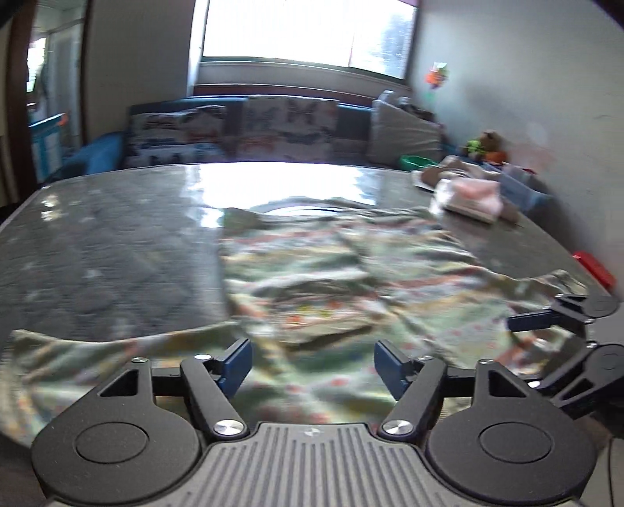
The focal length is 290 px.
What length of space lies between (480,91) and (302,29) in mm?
1699

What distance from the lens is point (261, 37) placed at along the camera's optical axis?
1.98 meters

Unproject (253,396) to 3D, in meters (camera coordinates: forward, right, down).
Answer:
(0.177, -0.040, 0.080)

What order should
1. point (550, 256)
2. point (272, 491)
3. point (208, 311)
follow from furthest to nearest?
1. point (550, 256)
2. point (208, 311)
3. point (272, 491)

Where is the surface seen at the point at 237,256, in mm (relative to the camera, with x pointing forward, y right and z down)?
(308, -83, -19)

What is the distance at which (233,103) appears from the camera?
5.148 feet

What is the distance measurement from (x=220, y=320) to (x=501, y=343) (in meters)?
0.28

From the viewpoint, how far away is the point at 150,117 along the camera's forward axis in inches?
54.61

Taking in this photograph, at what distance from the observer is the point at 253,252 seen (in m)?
0.32

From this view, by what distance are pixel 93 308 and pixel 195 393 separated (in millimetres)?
231

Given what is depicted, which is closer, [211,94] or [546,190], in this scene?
[546,190]

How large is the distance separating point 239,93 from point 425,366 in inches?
89.66

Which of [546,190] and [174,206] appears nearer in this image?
[174,206]

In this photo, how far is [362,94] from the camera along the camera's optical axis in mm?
2390

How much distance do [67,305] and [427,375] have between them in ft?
1.03

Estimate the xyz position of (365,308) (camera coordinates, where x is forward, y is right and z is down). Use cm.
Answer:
(27.1, 4.9, 3.2)

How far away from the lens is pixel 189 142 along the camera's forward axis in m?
1.50

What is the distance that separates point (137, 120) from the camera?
4.509 feet

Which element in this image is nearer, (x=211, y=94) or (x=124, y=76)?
(x=124, y=76)

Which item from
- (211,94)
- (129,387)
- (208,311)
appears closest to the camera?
(129,387)

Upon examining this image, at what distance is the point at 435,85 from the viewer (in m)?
1.91

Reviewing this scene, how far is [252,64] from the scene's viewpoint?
1.97m

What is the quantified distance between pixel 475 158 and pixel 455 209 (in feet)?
5.64
